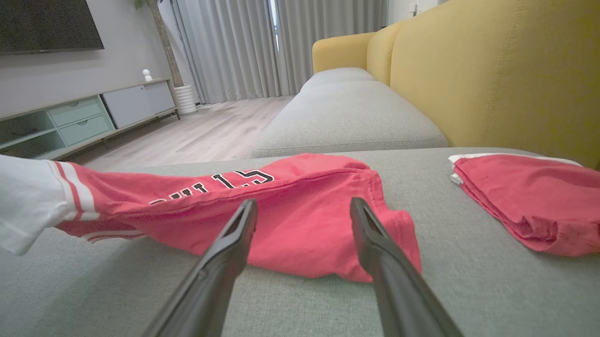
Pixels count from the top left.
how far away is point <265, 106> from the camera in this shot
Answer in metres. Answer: 2.966 metres
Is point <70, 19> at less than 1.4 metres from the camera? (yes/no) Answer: no
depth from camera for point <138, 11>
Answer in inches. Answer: 104.1 inches
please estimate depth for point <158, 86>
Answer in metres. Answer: 2.563 metres
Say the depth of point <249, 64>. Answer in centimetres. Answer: 350.4 centimetres
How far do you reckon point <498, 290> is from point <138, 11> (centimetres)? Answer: 390.2 centimetres
